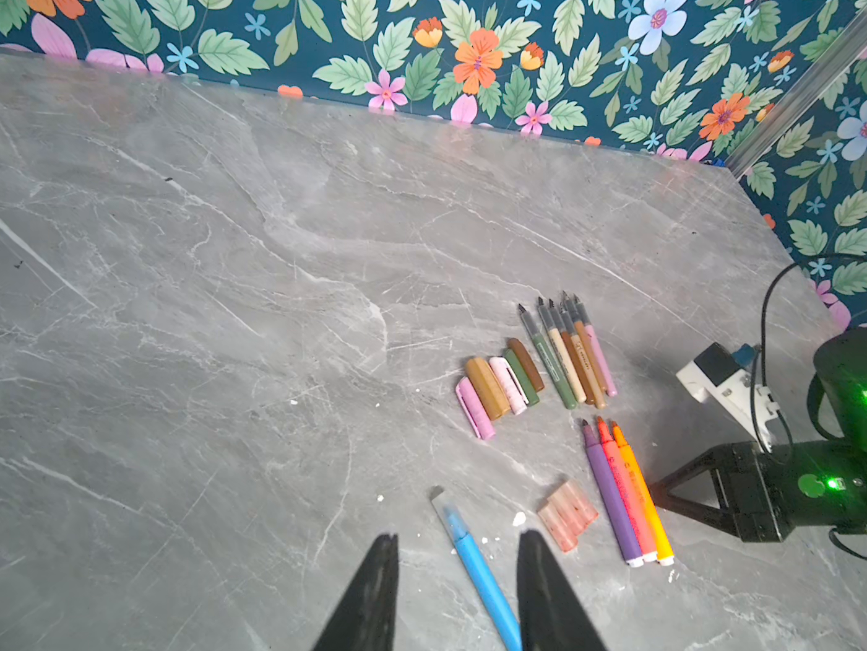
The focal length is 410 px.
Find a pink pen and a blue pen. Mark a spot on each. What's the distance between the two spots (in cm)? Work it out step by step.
Pink pen: at (603, 365), depth ≈ 46.0 cm
Blue pen: at (491, 594), depth ≈ 31.0 cm
Gap in the image plane ≈ 19.8 cm
Depth gap = 46.0 - 31.0 = 15.0 cm
Straight-line distance = √(gap in the image plane² + depth gap²) = √(19.8² + 15.0²) = 24.8 cm
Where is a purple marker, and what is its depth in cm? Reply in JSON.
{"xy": [619, 519], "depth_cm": 37.3}
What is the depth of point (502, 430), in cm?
39.6
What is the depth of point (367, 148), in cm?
54.6
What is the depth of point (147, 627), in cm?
25.8
